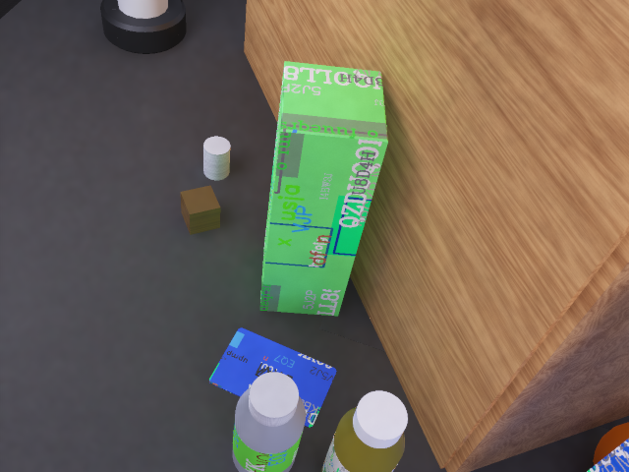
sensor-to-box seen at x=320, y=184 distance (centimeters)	42.8
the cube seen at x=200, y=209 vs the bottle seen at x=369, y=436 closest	bottle
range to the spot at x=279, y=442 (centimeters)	40.7
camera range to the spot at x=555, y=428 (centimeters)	47.0
